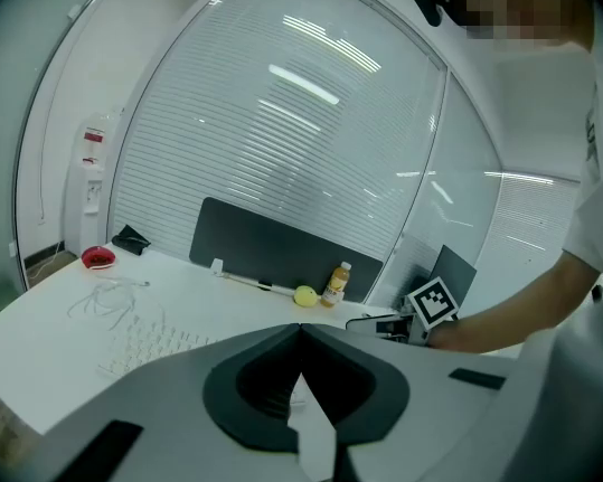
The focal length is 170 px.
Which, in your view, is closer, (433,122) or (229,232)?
(229,232)

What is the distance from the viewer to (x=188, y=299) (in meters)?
0.385

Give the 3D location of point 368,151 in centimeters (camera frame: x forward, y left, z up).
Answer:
(58.9, -26.2, 35.1)

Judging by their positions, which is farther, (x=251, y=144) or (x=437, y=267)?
(x=437, y=267)

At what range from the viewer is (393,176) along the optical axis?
64.7 cm

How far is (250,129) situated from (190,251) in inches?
17.66

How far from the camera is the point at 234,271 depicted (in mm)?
573

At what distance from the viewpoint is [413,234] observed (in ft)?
2.520

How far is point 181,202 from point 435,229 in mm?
1207

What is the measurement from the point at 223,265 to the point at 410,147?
926 mm

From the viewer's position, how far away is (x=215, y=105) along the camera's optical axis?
41.6cm

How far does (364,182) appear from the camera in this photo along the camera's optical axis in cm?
62.0

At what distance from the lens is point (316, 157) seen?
54.7cm

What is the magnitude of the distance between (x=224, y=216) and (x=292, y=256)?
274 millimetres

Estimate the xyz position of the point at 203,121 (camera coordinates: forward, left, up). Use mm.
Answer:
(421, 310, 378)

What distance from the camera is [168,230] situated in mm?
483

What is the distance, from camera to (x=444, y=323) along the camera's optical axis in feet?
0.665

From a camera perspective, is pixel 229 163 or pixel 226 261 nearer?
pixel 229 163

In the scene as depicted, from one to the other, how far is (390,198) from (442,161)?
44.9 cm

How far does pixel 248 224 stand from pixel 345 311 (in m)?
0.530

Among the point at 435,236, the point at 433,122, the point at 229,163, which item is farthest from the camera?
the point at 435,236

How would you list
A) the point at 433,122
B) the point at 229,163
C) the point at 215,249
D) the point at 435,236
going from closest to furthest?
1. the point at 229,163
2. the point at 215,249
3. the point at 433,122
4. the point at 435,236

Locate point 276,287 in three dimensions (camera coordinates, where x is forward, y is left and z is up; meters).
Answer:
(0.631, 0.095, -0.181)
